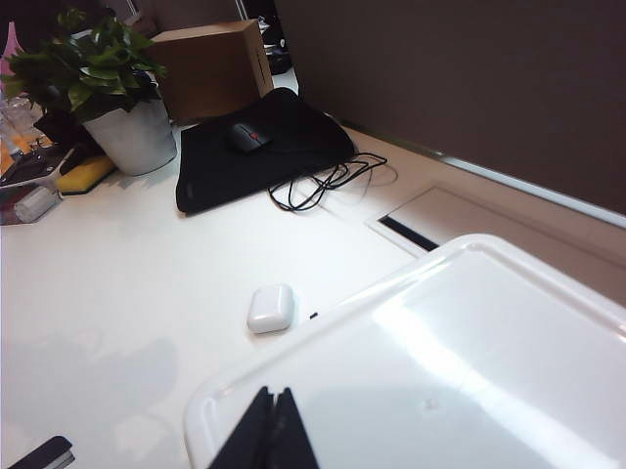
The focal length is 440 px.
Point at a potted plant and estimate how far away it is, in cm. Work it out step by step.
Pixel: (90, 75)
Edges: (81, 123), (139, 33)
Apparent size = √((139 − 81)² + (123 − 33)²) = 107 px
Physical size ≈ 18.1 cm
Distance = focal length × physical size ÷ apparent size = 440 × 18.1 ÷ 107 = 74.4 cm
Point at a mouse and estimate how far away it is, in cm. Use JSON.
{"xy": [245, 137], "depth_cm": 74.6}
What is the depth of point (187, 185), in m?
0.698
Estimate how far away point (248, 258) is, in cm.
53.9
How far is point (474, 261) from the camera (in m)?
0.215
